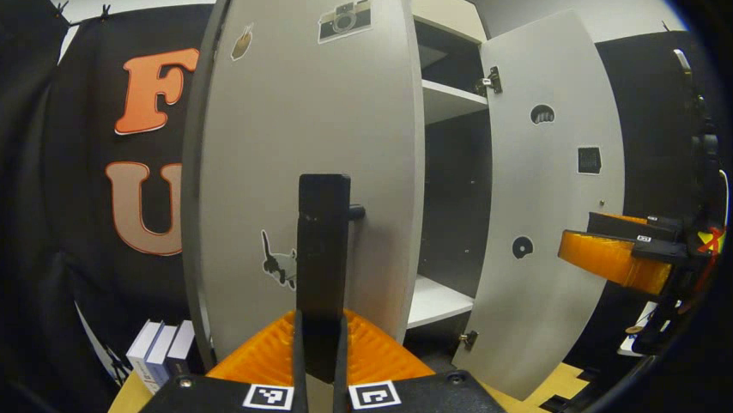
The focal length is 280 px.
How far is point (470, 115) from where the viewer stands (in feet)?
0.723

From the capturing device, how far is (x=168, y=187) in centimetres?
20.7

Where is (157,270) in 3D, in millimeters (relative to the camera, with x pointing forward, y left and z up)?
(210, 204, -81)

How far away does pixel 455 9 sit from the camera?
0.582ft

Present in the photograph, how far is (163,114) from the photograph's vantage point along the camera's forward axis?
0.191 m

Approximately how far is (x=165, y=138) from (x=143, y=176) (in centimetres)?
4.7

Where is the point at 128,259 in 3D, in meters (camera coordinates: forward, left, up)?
(0.193, 0.231, -0.070)

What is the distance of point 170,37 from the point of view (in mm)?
170

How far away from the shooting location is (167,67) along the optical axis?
0.592 feet

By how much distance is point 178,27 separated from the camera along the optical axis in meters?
0.171

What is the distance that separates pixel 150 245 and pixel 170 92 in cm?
17.4

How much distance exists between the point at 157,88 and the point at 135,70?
1.48 inches

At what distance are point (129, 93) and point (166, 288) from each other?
23.0cm

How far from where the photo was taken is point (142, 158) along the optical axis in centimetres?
19.0

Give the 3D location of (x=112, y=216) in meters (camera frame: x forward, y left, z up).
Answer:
(0.180, 0.240, -0.020)

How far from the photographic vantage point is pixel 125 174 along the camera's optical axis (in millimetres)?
182
